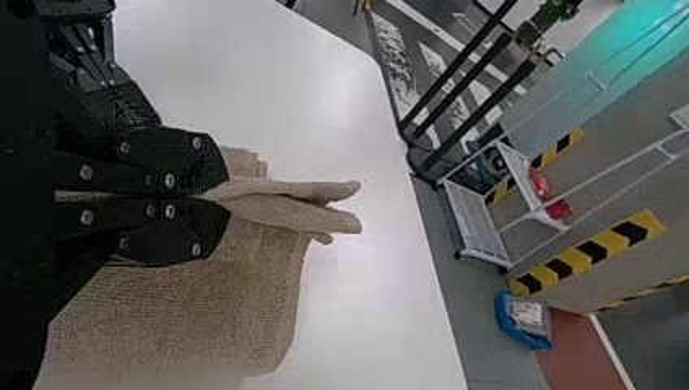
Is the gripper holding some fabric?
Yes, the gripper has a fold of cloth pinched between its jaws.
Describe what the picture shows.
A black robot gripper pinches a tan cloth on a white table, with a white rack, striped yellow and black tape and a blue bin in the background.
Measure the surface at (478, 246) to the surface at (161, 153), straight line. Use a full sentence.
The distance of the surface at (478, 246) from the surface at (161, 153) is about 2.06m.
Between the surface at (218, 111) and the point at pixel (527, 311), which is at greater depth? Use a full sentence.
Checking the surface at (218, 111) against the point at pixel (527, 311), the farther from the camera turns out to be the point at pixel (527, 311).
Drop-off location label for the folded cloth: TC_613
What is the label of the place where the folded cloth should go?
TC_613
Could you figure out which of the surface at (374, 184) and the packet at pixel (533, 332) is farther away? Use a full sentence.
Measured from the camera, the farther of the surface at (374, 184) and the packet at pixel (533, 332) is the packet at pixel (533, 332).
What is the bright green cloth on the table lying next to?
The cloth is tan, not green, and it lies under the black gripper.
need distance the packet at pixel (533, 332) to the surface at (463, 320)
Use a full sentence.
The real-world distance between the packet at pixel (533, 332) and the surface at (463, 320) is approximately 0.39m.
